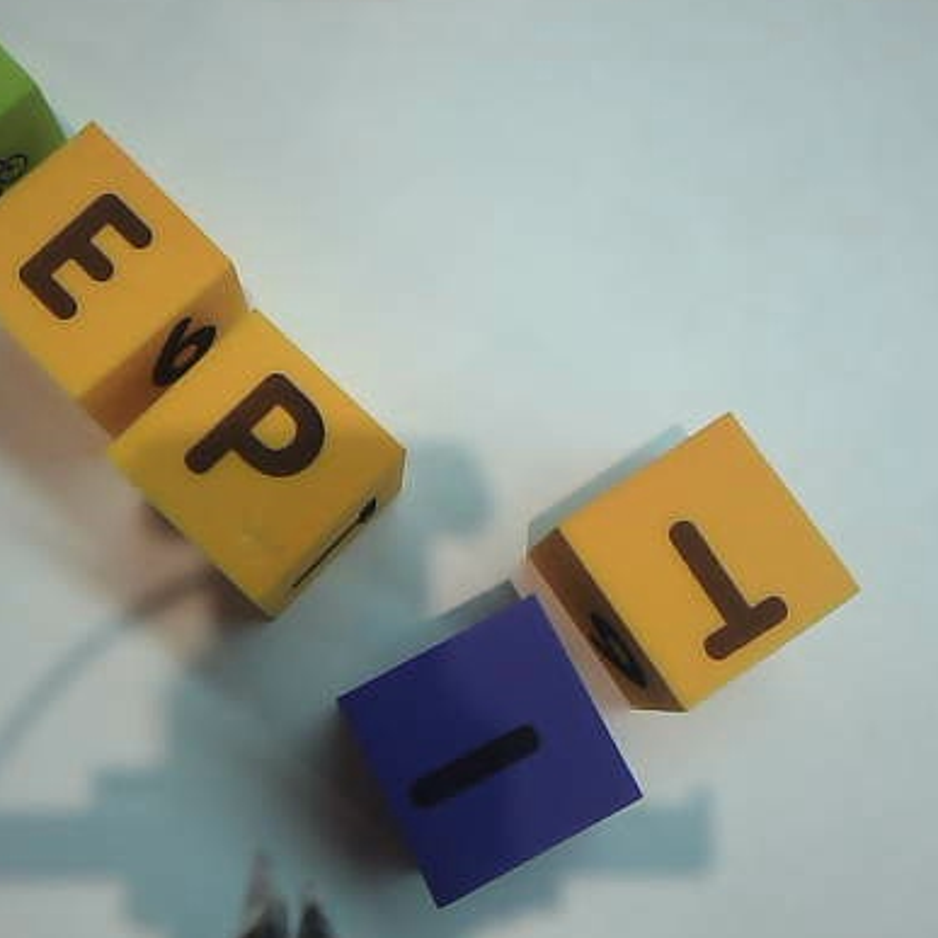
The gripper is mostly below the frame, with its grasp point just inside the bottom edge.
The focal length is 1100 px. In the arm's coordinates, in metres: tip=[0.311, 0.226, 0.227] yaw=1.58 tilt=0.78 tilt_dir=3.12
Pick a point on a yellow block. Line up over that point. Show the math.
Yellow block: at (694, 568)
Spot straight below the gripper: (341, 813)
Gap right in the picture ≈ 0.080 m
Gap up in the picture ≈ 0.058 m
Picture right, in the arm's axes = (cos(yaw), sin(yaw)) = (cos(1.58), sin(1.58)) = (-0.009, 1.000)
Picture up, in the arm's axes = (-sin(yaw), cos(yaw)) = (-1.000, -0.009)
Move = gap right × picture right + gap up × picture up = 0.080 × (-0.009, 1.000) + 0.058 × (-1.000, -0.009) = (-0.059, 0.079) m
Target = tip + move = (0.311, 0.226) + (-0.059, 0.079) = (0.252, 0.305) m
Length of the move = √((-0.059)² + 0.079²) = 0.099 m
Lined up before moving (within 0.02 m)? 0.099 ≥ 0.02, so no
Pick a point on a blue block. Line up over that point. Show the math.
Blue block: at (483, 738)
Spot straight below the gripper: (341, 813)
Gap right in the picture ≈ 0.031 m
Gap up in the picture ≈ 0.019 m
Picture right, in the arm's axes = (cos(yaw), sin(yaw)) = (cos(1.58), sin(1.58)) = (-0.009, 1.000)
Picture up, in the arm's axes = (-sin(yaw), cos(yaw)) = (-1.000, -0.009)
Move = gap right × picture right + gap up × picture up = 0.031 × (-0.009, 1.000) + 0.019 × (-1.000, -0.009) = (-0.019, 0.031) m
Target = tip + move = (0.311, 0.226) + (-0.019, 0.031) = (0.292, 0.257) m
Length of the move = √((-0.019)² + 0.031²) = 0.036 m
Lined up before moving (within 0.02 m)? 0.036 ≥ 0.02, so no
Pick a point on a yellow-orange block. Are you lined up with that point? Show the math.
Yellow-orange block: at (258, 456)
Spot straight below the gripper: (341, 813)
Gap right in the picture ≈ -0.021 m
Gap up in the picture ≈ 0.081 m
Picture right, in the arm's axes = (cos(yaw), sin(yaw)) = (cos(1.58), sin(1.58)) = (-0.009, 1.000)
Picture up, in the arm's axes = (-sin(yaw), cos(yaw)) = (-1.000, -0.009)
Move = gap right × picture right + gap up × picture up = -0.021 × (-0.009, 1.000) + 0.081 × (-1.000, -0.009) = (-0.081, -0.022) m
Target = tip + move = (0.311, 0.226) + (-0.081, -0.022) = (0.230, 0.204) m
Length of the move = √((-0.081)² + (-0.022)²) = 0.084 m
Lined up (within 0.02 m)? 0.084 ≥ 0.02, so no
